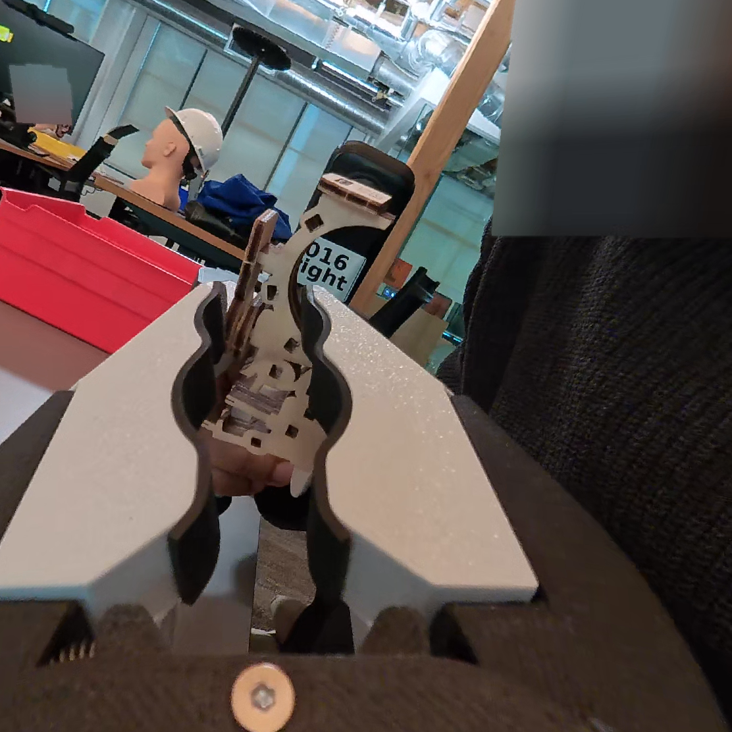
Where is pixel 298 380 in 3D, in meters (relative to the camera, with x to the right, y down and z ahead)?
(-0.020, 0.004, 0.149)

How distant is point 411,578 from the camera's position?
0.07 meters

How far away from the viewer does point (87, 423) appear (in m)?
0.08

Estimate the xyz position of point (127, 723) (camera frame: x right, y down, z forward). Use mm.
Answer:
(-22, 33, 47)

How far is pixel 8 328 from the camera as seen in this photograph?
42.0cm

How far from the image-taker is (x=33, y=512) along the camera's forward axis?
6.6cm

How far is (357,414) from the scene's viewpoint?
0.301ft

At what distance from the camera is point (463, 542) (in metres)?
0.07

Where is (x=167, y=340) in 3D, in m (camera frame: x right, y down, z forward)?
(-0.041, -0.005, 0.101)

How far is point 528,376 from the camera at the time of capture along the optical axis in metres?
0.28

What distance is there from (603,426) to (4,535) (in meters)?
0.21

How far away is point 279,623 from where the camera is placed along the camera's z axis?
29.3cm

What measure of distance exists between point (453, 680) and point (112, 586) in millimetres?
39

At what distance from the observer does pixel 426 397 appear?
0.10 metres
